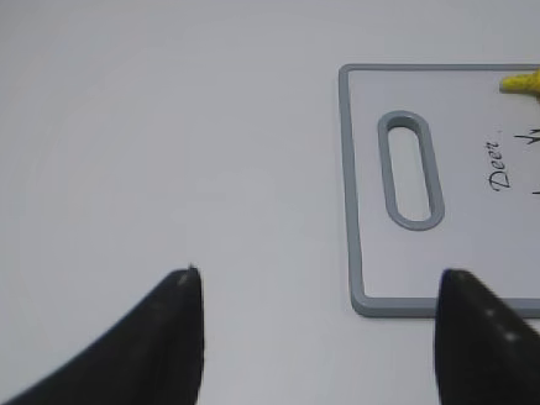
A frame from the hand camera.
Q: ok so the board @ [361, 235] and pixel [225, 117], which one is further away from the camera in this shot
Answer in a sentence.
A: Comparing how far the board @ [361, 235] and pixel [225, 117] are from the camera, the farther is pixel [225, 117].
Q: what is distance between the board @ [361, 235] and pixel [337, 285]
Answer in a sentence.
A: The distance of the board @ [361, 235] from pixel [337, 285] is about 3.9 centimetres.
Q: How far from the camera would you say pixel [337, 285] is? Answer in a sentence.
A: Measured from the camera, pixel [337, 285] is 38.6 centimetres away.
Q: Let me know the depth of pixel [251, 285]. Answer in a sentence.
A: Measured from the camera, pixel [251, 285] is 39.1 centimetres away.
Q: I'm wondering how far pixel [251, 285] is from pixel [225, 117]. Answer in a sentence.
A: The 3D distance between pixel [225, 117] and pixel [251, 285] comes to 15.3 centimetres.
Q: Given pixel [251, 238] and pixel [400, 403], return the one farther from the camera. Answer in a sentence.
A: Between pixel [251, 238] and pixel [400, 403], the object deeper in the scene is pixel [251, 238].
